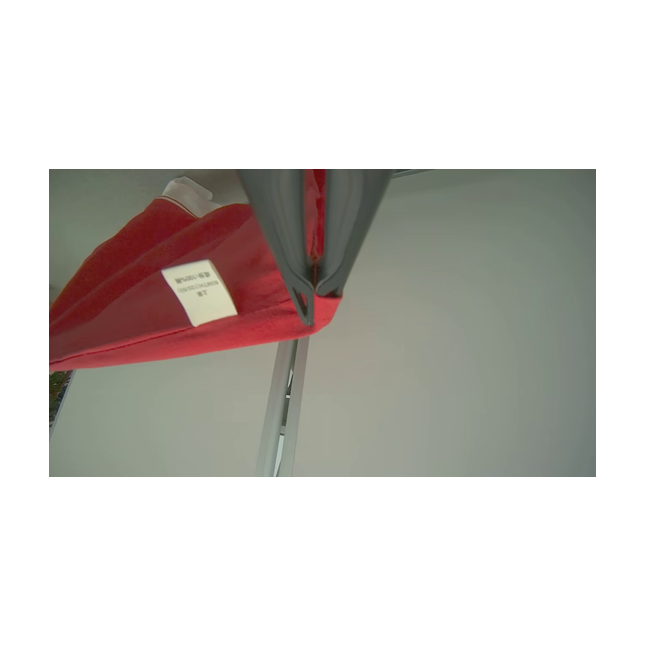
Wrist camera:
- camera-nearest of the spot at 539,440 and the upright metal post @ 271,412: the spot at 539,440
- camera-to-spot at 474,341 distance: 0.370 meters
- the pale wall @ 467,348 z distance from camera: 0.372 meters
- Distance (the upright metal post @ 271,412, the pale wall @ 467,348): 0.410 meters
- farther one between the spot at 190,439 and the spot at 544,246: the spot at 190,439
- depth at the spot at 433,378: 0.375 meters
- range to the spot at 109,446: 0.517 meters
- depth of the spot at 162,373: 0.562 meters
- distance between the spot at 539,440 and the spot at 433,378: 0.173 meters
